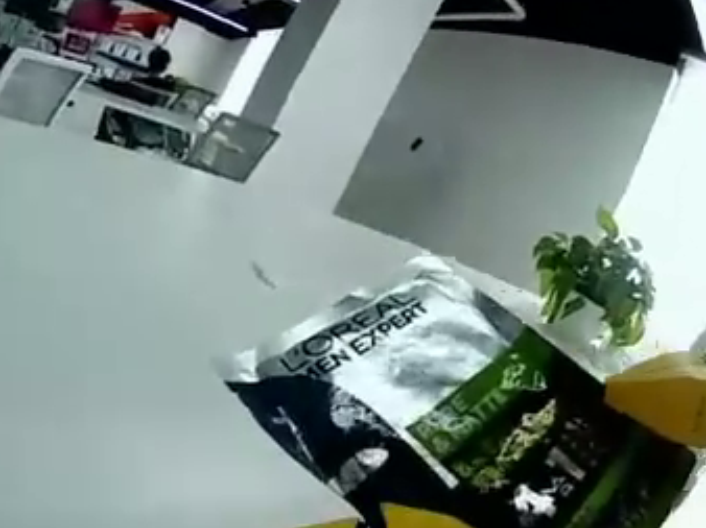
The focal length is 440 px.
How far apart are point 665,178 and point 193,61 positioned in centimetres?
563.1

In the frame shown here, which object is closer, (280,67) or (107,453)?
(107,453)

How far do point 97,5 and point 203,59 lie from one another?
1.957 meters

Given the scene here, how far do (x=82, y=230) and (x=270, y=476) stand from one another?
30.0cm

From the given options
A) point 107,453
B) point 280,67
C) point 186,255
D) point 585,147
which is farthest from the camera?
point 280,67

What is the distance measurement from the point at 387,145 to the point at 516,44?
1.434 meters

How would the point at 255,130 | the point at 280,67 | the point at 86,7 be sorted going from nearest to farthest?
the point at 255,130 → the point at 280,67 → the point at 86,7

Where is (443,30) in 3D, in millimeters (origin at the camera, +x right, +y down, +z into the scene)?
(833, -2227, 3692)

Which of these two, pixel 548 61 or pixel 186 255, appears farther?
pixel 548 61

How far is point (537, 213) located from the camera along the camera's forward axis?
2.701 meters

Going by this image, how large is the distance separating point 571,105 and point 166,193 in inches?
114.63

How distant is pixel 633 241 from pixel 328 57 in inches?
90.40

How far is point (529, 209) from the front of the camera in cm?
274.7

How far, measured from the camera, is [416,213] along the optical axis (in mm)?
3377

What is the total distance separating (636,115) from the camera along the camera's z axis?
7.649 feet

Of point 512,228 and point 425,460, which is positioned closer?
point 425,460

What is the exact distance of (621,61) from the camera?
2.451 m

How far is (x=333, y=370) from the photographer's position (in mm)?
157

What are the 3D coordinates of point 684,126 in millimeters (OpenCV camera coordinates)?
(2056, -931, 2101)

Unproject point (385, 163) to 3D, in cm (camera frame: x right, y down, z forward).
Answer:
(27.4, -86.6, 373.1)

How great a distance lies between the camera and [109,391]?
0.629ft

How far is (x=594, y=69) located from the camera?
2.592 meters

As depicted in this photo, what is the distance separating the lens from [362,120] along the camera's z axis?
3.032 metres
